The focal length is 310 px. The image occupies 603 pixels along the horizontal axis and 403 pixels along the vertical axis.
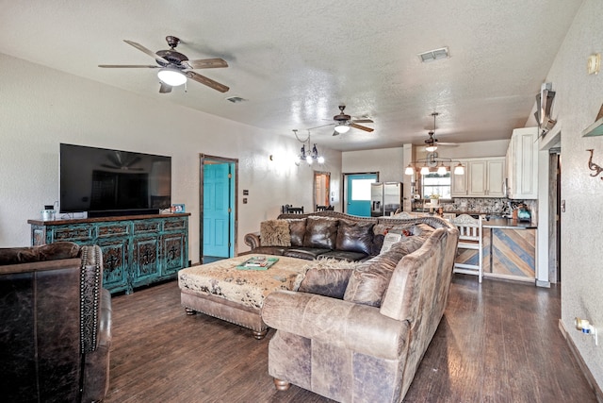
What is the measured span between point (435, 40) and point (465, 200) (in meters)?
6.35

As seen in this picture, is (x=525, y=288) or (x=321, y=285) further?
(x=525, y=288)

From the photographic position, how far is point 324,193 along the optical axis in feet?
31.2

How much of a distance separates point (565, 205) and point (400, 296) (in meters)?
2.28

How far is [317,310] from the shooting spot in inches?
70.9

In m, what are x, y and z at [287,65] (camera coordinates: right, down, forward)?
(-0.16, -1.56, 3.54)

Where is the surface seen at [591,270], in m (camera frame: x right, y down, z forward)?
(2.01, 0.48, 2.14)

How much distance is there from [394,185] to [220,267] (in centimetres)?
647

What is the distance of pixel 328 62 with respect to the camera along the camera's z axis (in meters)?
3.47

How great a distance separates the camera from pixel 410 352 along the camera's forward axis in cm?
181

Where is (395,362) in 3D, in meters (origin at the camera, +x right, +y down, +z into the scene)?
(0.50, 0.85, 1.64)

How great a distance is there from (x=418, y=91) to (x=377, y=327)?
3.73 m

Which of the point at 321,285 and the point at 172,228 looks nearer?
the point at 321,285

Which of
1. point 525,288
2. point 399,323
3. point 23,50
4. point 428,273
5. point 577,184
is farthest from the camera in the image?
point 525,288

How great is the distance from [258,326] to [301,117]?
4142mm

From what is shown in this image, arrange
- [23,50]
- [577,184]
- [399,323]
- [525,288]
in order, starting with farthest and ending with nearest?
1. [525,288]
2. [23,50]
3. [577,184]
4. [399,323]

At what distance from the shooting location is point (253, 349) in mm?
2582

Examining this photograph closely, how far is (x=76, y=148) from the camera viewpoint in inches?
145

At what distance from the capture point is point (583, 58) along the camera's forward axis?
2350 millimetres

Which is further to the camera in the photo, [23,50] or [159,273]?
[159,273]

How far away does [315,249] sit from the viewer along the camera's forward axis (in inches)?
177

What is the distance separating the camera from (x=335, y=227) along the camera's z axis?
4.69 meters

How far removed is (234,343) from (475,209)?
300 inches
